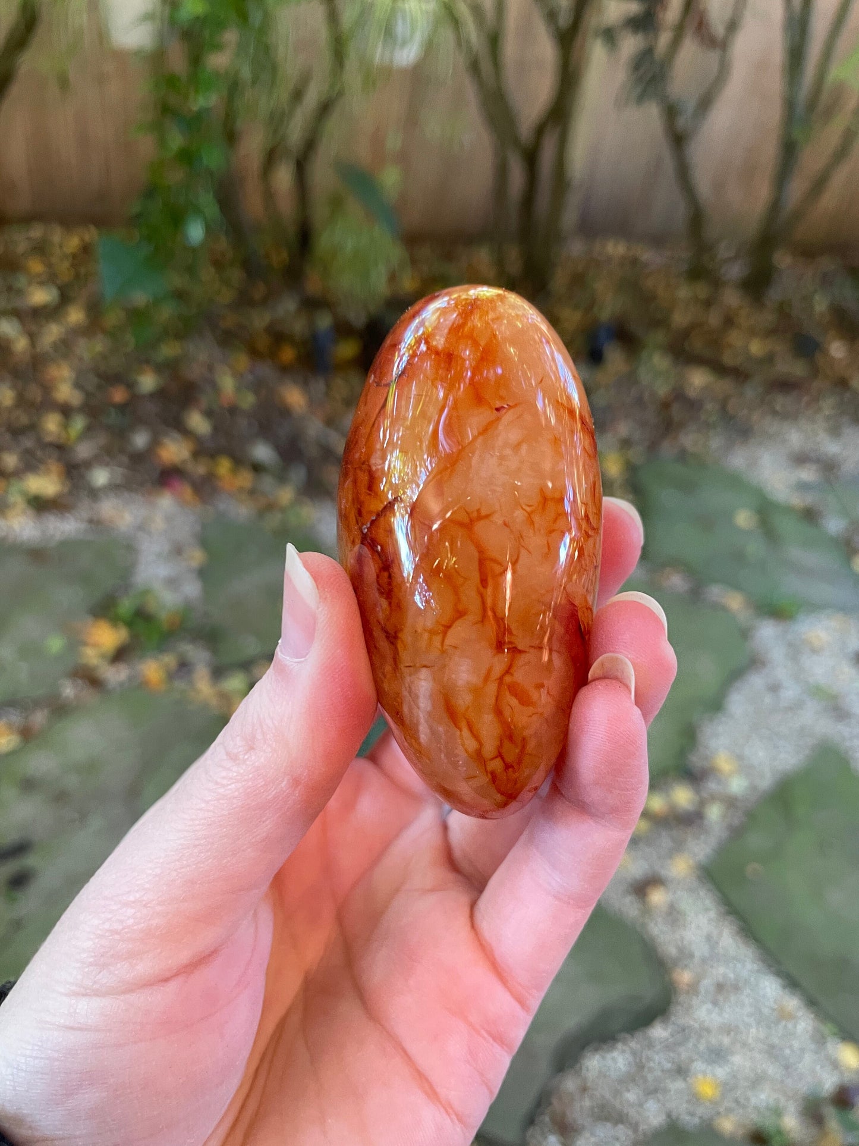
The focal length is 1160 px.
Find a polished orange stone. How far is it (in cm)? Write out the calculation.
Position in the image: (475, 543)
Endpoints: (466, 286), (484, 814)
Size in pixels = sqrt((484 - 466)^2 + (814 - 286)^2) = 528 px
Actual size: about 8.1 cm
Depth = focal length * actual size / size in pixels = 1160 * 8.1 / 528 = 17.8 cm
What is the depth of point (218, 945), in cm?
18.6
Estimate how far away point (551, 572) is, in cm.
17.8
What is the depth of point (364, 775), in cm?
24.7
